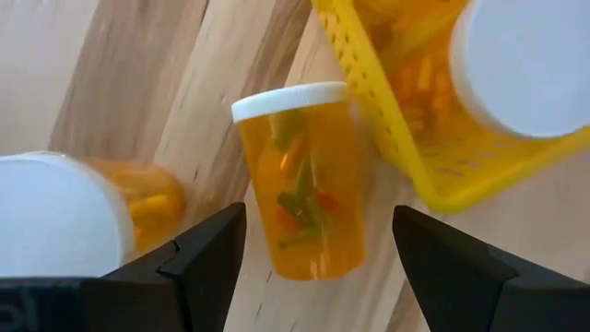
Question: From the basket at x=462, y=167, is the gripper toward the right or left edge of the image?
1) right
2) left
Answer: 2

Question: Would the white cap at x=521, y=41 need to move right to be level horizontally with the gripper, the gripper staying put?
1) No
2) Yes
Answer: 1

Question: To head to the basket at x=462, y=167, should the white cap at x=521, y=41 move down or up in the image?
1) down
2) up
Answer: 1

